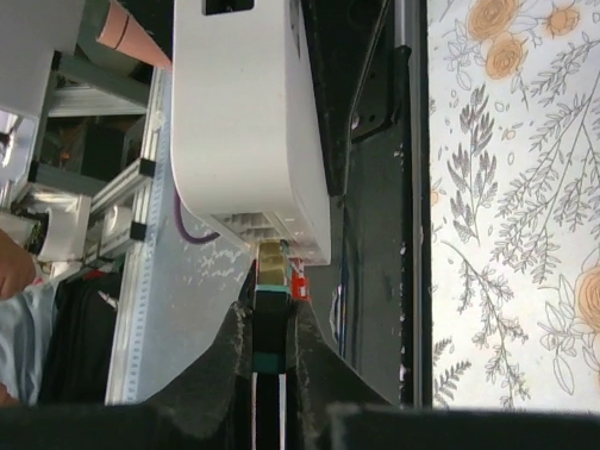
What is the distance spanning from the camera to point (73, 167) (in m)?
2.567

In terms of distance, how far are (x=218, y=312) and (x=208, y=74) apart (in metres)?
0.494

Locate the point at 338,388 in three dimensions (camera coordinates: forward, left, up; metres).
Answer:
(0.082, -0.006, -0.026)

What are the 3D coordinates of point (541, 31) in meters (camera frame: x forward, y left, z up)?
(0.340, -0.154, 0.123)

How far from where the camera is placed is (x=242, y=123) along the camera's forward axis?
0.098 meters

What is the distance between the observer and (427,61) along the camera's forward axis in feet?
1.350

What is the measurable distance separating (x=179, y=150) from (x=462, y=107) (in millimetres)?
316

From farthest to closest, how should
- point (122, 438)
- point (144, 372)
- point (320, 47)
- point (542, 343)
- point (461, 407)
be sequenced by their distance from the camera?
point (144, 372)
point (461, 407)
point (542, 343)
point (320, 47)
point (122, 438)

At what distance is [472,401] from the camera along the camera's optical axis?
0.314 m

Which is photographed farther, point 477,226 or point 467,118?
point 467,118

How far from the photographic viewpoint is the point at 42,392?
3.404 feet

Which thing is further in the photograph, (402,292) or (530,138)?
(402,292)

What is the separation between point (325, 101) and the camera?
6.07 inches

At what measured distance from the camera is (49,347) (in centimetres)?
108.0

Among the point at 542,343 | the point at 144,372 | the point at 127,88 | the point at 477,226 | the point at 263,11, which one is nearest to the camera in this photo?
the point at 263,11

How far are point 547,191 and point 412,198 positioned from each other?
0.331 ft

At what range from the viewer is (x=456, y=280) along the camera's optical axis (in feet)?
1.128

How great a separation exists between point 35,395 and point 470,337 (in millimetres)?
1004

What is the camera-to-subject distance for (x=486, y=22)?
0.376 metres

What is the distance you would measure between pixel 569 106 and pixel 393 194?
0.441 feet

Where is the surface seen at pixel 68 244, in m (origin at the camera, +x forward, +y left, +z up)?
(0.960, 0.443, -0.038)

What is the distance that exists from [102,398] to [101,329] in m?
0.141

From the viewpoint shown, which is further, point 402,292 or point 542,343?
point 402,292
